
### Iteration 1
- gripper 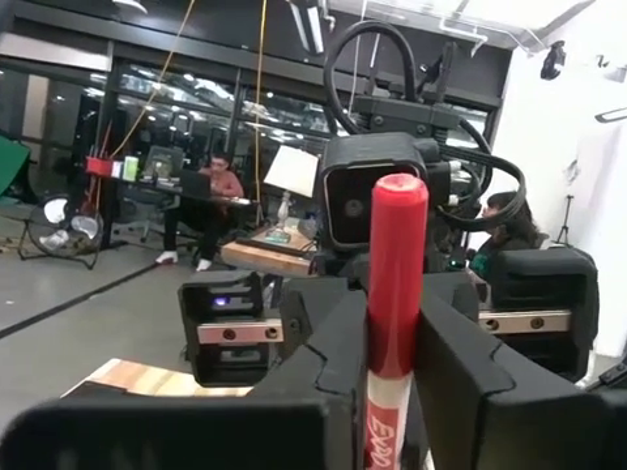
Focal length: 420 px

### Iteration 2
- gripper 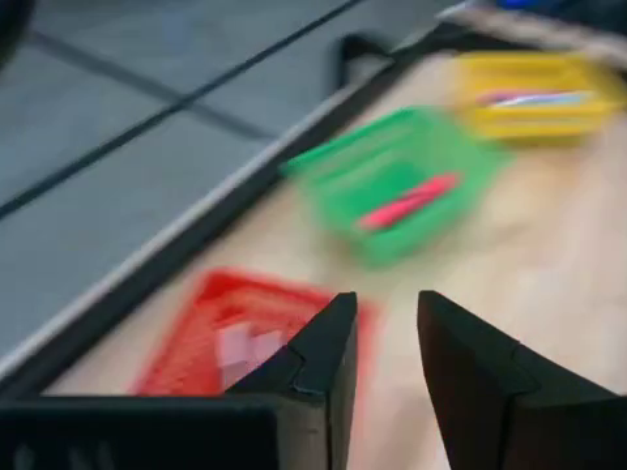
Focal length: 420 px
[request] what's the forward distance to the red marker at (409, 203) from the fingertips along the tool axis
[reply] 0.263 meters

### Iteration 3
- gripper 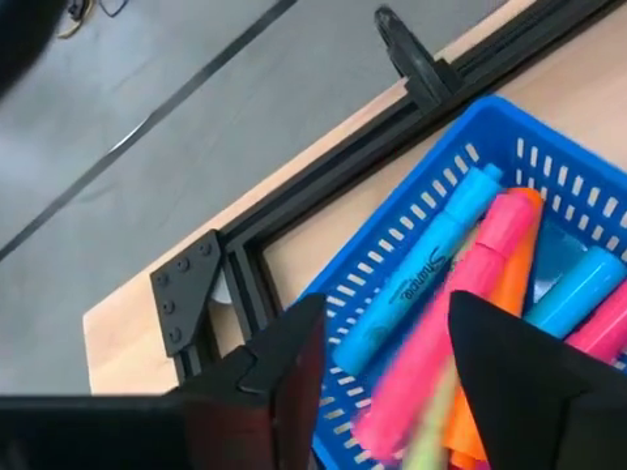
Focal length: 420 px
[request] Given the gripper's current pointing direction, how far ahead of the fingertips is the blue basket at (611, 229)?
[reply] 0.055 meters
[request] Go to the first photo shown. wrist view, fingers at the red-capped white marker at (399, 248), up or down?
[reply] up
